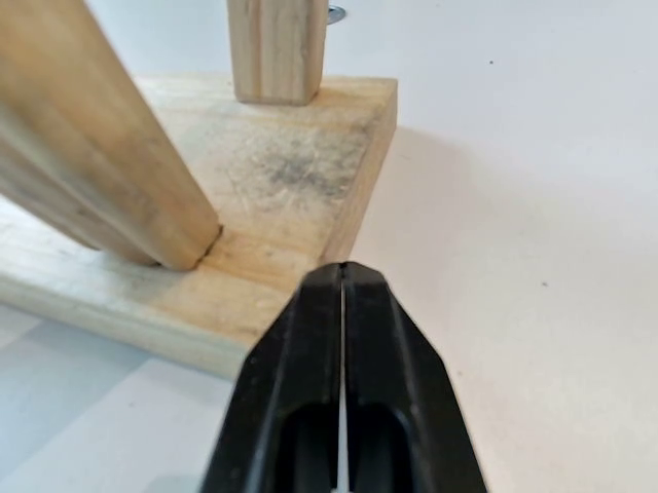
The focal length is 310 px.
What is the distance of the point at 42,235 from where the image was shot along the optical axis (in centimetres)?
11.9

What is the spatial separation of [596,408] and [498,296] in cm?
4.1

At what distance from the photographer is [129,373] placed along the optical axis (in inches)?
4.06

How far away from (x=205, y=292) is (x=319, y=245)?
39 mm

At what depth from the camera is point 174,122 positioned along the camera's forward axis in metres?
0.161

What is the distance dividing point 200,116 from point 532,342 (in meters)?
0.177

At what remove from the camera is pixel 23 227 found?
0.401ft

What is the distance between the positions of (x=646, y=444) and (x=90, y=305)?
6.67 inches

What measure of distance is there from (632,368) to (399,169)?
0.115m

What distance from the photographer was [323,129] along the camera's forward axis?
0.144 m

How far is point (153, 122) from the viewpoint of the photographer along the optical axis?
3.21 inches

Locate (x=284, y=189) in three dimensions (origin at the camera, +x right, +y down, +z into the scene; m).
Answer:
(-0.019, -0.028, 0.121)

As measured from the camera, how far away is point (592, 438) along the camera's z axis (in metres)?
0.085

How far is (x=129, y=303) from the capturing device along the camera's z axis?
3.83 inches

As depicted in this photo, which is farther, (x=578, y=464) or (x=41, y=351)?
(x=41, y=351)

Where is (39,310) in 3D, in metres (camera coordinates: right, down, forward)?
(-0.111, 0.019, 0.117)

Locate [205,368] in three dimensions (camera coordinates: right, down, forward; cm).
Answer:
(-4.2, 3.5, 10.3)

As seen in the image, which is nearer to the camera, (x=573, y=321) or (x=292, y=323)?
(x=292, y=323)

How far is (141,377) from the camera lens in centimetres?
10.2

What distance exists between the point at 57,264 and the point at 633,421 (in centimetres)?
19.0

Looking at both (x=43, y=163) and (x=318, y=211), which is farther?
(x=318, y=211)
